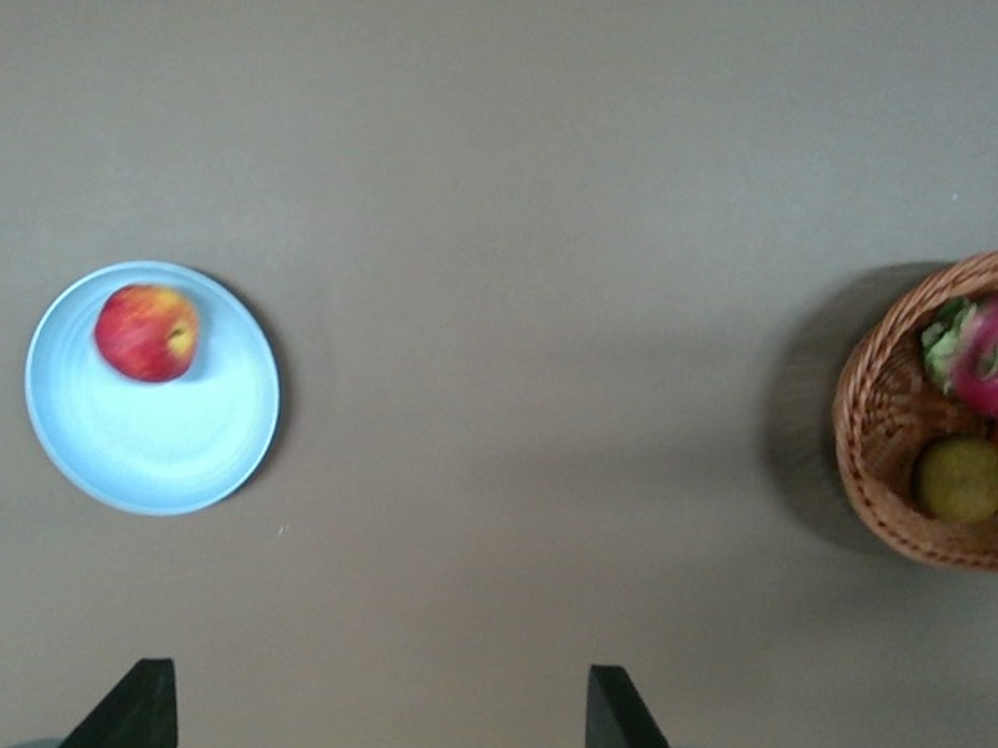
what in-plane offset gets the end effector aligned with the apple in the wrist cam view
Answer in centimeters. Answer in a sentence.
The in-plane displacement between the gripper axis and the apple amounts to 19.1cm left and 11.2cm up.
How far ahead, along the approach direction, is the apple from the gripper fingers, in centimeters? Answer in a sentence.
The gripper's remaining advance to be level with the apple is 34.6cm.
